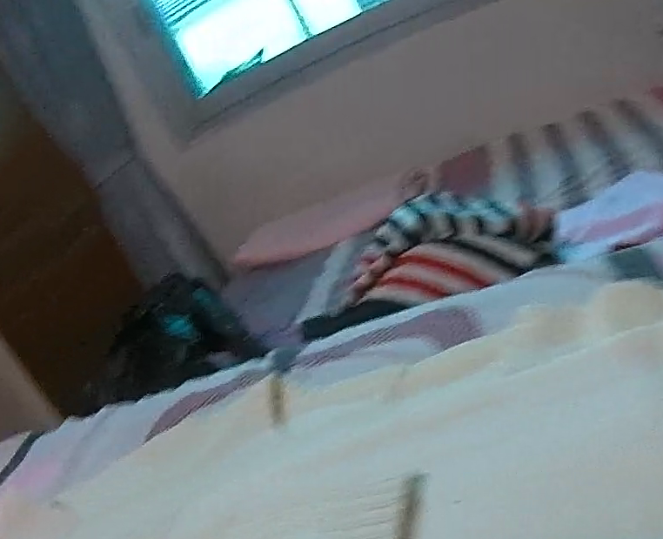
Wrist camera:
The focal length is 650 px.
- closer to camera: the surface at (515, 432) or the surface at (3, 198)?
- The surface at (515, 432)
- what depth is the surface at (561, 397) at
No need to be exact.
- 10 inches
- I need to know: is the surface at (442, 522) nearer the camera than the surface at (119, 536) is? (yes/no)
- Yes
- Quick one: depth of the surface at (445, 277)? No need to be exact.
- 31 inches
